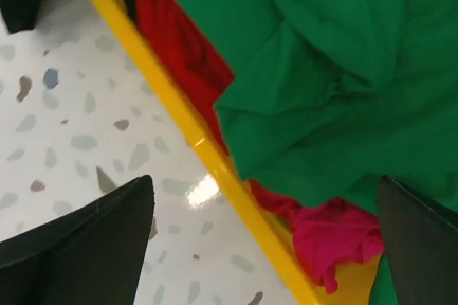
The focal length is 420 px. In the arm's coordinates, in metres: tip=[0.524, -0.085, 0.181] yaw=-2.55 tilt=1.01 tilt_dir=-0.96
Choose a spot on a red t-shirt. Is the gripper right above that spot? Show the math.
Red t-shirt: pixel (176, 36)
Going straight down, the gripper lands at: (269, 189)
Error right in the image: about -0.055 m
Error up in the image: about 0.087 m
Image right, in the arm's axes = (cos(yaw), sin(yaw)) = (cos(-2.55), sin(-2.55)) = (-0.830, -0.558)
Image up, in the arm's axes = (-sin(yaw), cos(yaw)) = (0.558, -0.830)
Move = error right * image right + error up * image up = -0.055 * (-0.830, -0.558) + 0.087 * (0.558, -0.830) = (0.094, -0.042) m
New position = tip + move = (0.524, -0.085) + (0.094, -0.042) = (0.618, -0.127) m
Length of the move = sqrt(0.094^2 + (-0.042)^2) = 0.103 m
Lined up (within 0.02 m)? 0.103 >= 0.02, so no
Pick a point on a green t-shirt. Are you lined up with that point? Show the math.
Green t-shirt: pixel (397, 36)
Going straight down, the gripper lands at: (269, 189)
Error right in the image: about 0.055 m
Error up in the image: about 0.064 m
Image right, in the arm's axes = (cos(yaw), sin(yaw)) = (cos(-2.55), sin(-2.55)) = (-0.830, -0.558)
Image up, in the arm's axes = (-sin(yaw), cos(yaw)) = (0.558, -0.830)
Move = error right * image right + error up * image up = 0.055 * (-0.830, -0.558) + 0.064 * (0.558, -0.830) = (-0.010, -0.084) m
New position = tip + move = (0.524, -0.085) + (-0.010, -0.084) = (0.514, -0.169) m
Length of the move = sqrt((-0.010)^2 + (-0.084)^2) = 0.085 m
Lined up (within 0.02 m)? 0.085 >= 0.02, so no
